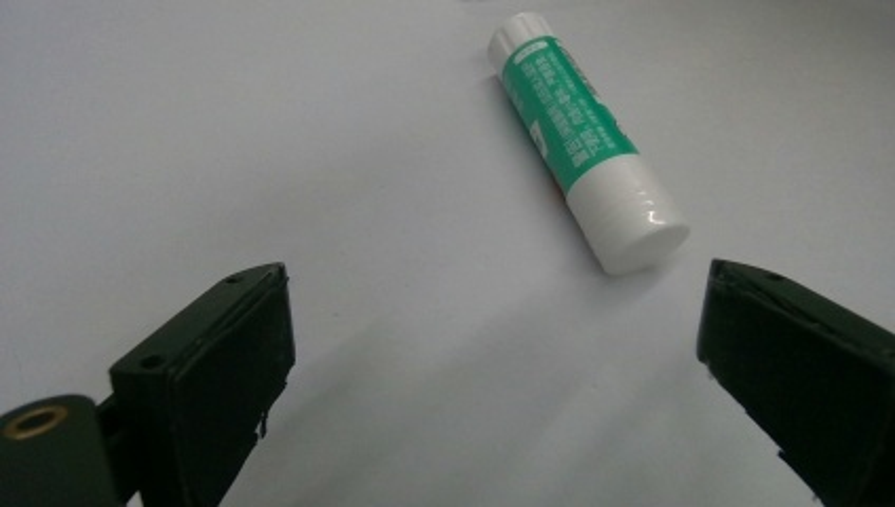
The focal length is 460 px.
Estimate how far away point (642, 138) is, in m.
0.171
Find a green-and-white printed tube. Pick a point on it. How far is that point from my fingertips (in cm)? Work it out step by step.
Where the fingertips would meet: pixel (487, 284), depth: about 11.4 cm
Green-and-white printed tube: pixel (632, 222), depth: about 12.3 cm
Forward = object depth - fingertip depth = 12.3 - 11.4 = 0.9 cm
Right of the fingertips: about 4.0 cm
Down from the fingertips: about -1.6 cm
Straight-line distance = sqrt(forward^2 + right^2 + down^2) = sqrt(0.9^2 + 4.0^2 + (-1.6)^2) = 4.4 cm
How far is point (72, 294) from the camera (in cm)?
12.6
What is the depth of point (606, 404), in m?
0.120
